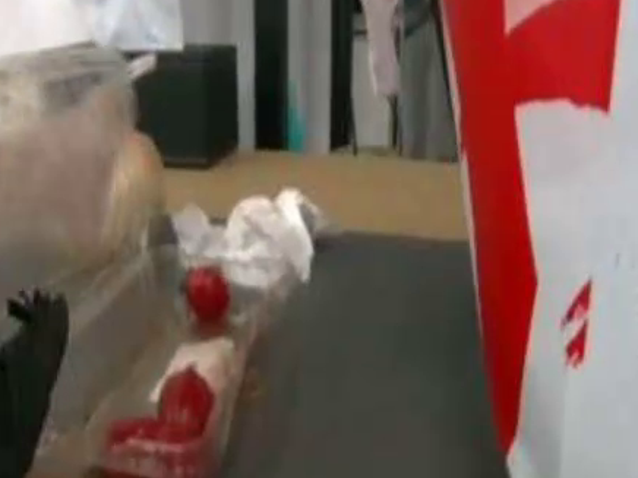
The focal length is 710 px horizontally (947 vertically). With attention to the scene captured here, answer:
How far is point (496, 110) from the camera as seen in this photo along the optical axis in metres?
0.272

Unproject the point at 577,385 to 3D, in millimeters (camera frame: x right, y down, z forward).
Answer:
(89, 38, 244)

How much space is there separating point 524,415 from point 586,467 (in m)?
0.029

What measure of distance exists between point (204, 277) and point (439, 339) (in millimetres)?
150

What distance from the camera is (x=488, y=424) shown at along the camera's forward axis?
0.358 metres

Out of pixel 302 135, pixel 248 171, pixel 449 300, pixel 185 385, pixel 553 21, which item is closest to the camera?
pixel 553 21

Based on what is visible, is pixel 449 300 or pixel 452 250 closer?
pixel 449 300

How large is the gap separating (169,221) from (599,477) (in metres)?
0.371

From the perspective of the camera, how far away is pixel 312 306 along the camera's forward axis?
18.79 inches

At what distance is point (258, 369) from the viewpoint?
403 millimetres

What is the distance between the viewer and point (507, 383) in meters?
0.282

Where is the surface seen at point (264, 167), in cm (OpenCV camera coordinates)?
(-6.4, -6.0, 82.1)

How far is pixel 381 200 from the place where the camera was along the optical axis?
706 mm

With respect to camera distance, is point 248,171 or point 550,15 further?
point 248,171

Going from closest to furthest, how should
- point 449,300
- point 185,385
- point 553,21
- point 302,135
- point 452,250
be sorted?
point 553,21
point 185,385
point 449,300
point 452,250
point 302,135

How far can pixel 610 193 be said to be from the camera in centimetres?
23.2

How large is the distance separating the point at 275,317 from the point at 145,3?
19.57 inches

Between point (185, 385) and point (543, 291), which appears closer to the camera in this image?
point (543, 291)

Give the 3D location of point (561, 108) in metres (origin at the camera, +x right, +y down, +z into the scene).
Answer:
(0.080, -0.032, 0.242)

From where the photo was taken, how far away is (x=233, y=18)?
1.106m

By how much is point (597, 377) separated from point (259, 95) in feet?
2.745

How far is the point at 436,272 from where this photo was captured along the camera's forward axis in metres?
0.537
